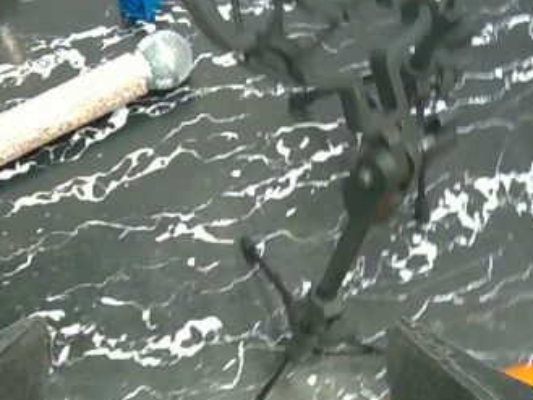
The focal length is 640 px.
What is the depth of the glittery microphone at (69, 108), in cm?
52.9
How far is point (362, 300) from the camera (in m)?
0.517
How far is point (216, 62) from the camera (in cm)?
60.5
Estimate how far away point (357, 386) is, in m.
0.492
